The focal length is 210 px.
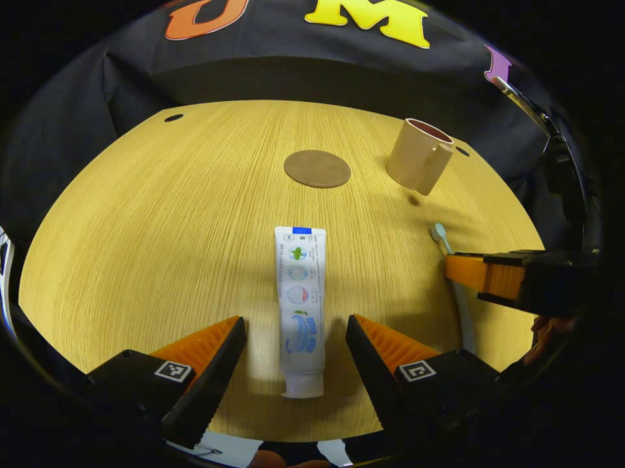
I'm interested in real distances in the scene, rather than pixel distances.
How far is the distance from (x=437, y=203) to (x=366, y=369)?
0.27 meters

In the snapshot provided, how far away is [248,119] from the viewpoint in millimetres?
362

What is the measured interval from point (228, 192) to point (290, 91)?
0.47m

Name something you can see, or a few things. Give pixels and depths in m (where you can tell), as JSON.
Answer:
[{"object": "coaster", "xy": [317, 168], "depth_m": 0.265}, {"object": "toothpaste", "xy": [300, 305]}]

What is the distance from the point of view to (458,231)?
235 mm

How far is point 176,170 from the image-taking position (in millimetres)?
234

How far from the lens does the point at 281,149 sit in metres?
0.29

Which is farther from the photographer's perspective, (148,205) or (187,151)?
(187,151)

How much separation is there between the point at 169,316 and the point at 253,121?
0.40 metres

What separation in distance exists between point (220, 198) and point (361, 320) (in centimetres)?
19.7

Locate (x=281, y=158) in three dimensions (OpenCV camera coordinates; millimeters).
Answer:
(-42, -122, 275)

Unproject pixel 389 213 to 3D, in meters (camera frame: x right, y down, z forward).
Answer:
(0.091, -0.028, 0.234)

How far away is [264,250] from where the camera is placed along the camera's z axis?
184mm

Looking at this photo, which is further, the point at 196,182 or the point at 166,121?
the point at 166,121

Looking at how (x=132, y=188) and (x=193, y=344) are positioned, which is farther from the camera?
(x=132, y=188)

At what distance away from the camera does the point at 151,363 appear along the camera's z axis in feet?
0.18

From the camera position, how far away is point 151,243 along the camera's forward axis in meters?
0.17

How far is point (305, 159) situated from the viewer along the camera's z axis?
0.28 m
